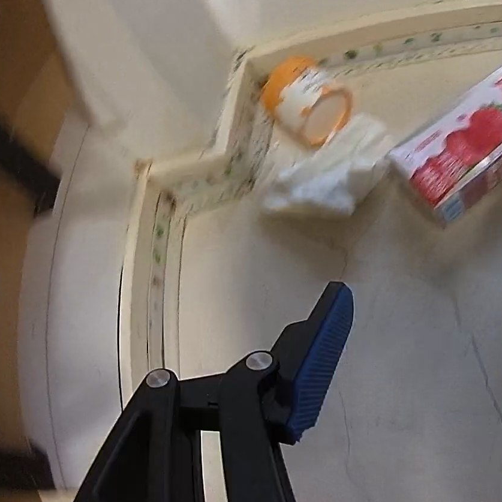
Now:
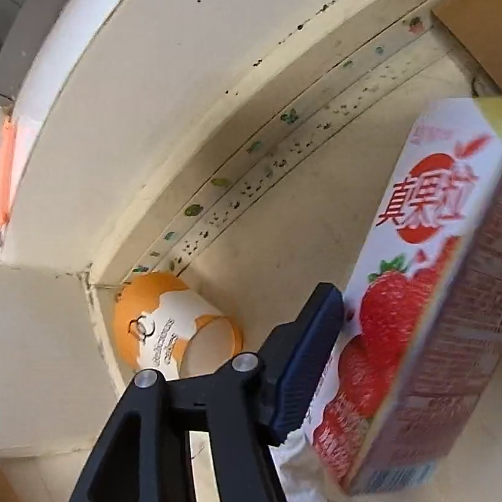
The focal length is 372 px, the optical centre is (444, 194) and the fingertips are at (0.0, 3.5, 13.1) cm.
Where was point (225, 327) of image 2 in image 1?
[340, 101]
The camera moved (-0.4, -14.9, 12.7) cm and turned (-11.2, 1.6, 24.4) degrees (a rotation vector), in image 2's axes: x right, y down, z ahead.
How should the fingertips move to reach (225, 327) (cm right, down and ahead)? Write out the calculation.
In image 1: (340, 101)
Lens distortion: too large to triangulate
Estimated depth ≈ 16.1 cm
Right of the camera ≈ -11.5 cm
Down from the camera ≈ 7.0 cm
Offset = (right, down, depth) − fingertips = (-11.5, 7.0, 16.1) − (0.0, 3.5, 13.1) = (-11.5, 3.5, 3.0) cm
If I closed now, would that point be between the fingertips? no
